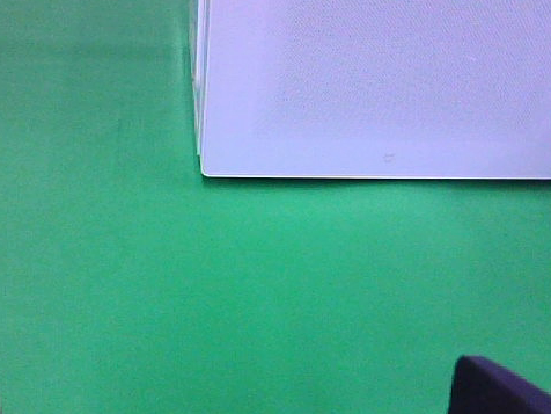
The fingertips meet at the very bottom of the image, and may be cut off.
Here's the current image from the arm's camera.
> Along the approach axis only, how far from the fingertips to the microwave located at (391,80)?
Approximately 366 millimetres.
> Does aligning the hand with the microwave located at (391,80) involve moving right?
Yes.
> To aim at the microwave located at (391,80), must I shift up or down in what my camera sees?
Up, in the camera frame.
